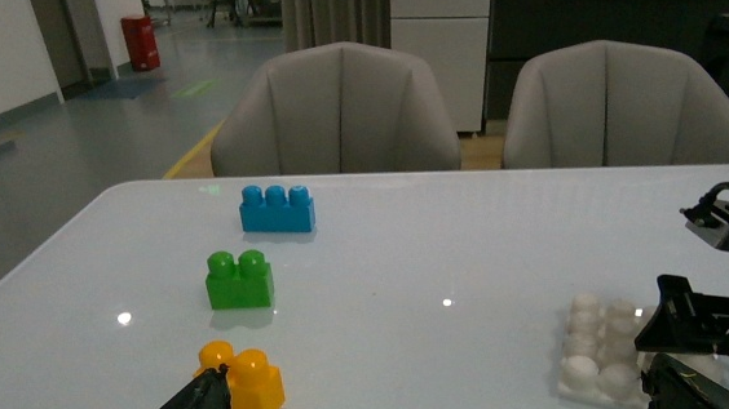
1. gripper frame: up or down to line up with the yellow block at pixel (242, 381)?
down
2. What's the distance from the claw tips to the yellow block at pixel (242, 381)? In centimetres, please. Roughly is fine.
33 centimetres
